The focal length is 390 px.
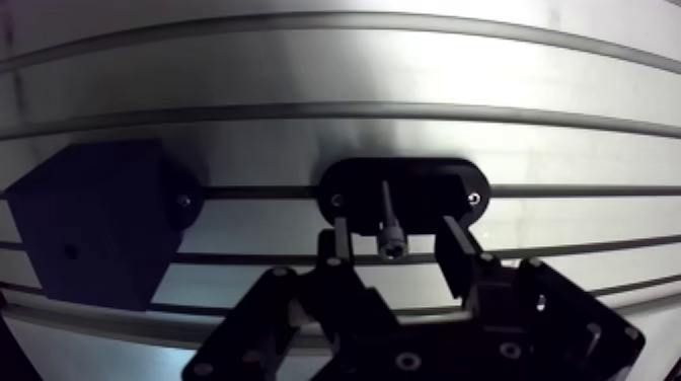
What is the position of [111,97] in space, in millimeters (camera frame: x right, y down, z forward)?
(-130, -59, 205)

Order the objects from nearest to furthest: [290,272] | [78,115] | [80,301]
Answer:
[290,272], [80,301], [78,115]

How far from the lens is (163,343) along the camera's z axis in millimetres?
282

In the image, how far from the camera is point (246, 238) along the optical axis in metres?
0.249

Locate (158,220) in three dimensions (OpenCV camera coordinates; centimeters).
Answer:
(-9.7, 1.5, 21.1)

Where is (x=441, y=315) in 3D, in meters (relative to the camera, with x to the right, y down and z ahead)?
(0.089, 0.093, 0.280)

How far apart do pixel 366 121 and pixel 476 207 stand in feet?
0.278

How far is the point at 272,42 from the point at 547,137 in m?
0.175

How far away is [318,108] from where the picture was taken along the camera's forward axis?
0.707 ft

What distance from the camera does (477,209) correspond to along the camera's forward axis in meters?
0.224

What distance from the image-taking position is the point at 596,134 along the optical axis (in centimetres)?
21.2

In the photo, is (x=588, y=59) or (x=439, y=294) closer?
(x=588, y=59)

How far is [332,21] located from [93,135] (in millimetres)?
164

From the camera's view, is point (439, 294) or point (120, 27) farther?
point (439, 294)

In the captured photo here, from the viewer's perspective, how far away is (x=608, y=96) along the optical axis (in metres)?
0.200

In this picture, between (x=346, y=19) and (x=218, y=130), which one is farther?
(x=218, y=130)

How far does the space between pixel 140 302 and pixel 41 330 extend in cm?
21.6

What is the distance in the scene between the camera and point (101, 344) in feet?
0.938

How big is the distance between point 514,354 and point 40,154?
295 mm

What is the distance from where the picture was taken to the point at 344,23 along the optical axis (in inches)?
7.65

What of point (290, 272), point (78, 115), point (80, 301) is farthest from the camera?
point (78, 115)

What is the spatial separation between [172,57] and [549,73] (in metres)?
0.219

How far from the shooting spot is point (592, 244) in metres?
0.258
